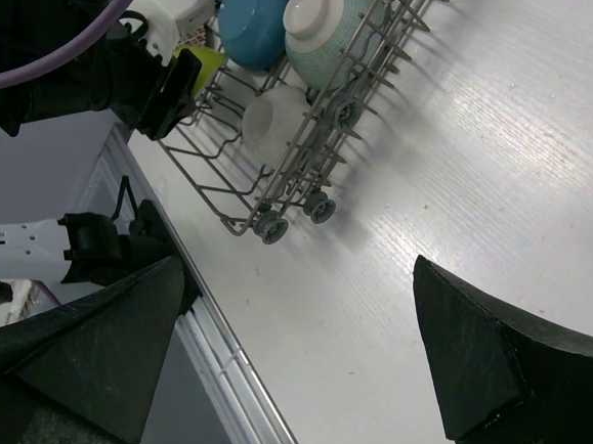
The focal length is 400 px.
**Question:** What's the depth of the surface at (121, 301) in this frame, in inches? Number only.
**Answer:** 4.1

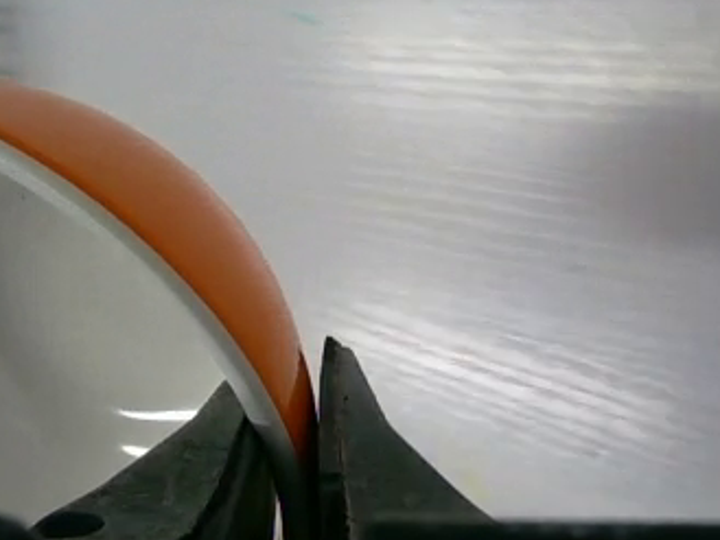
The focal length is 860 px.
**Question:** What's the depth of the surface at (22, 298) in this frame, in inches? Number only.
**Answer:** 6.1

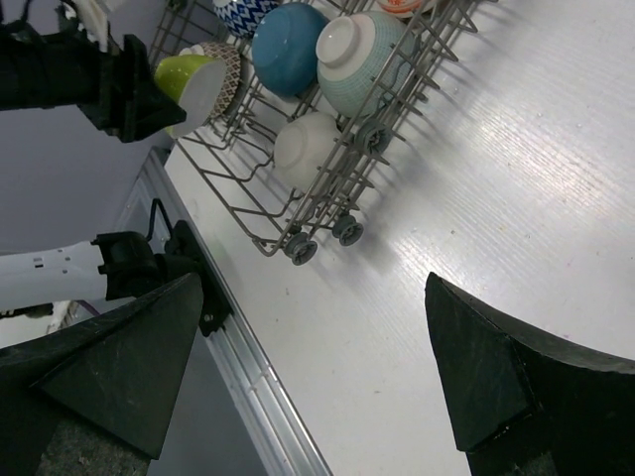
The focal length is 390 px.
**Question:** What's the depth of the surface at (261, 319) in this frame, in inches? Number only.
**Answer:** 20.5

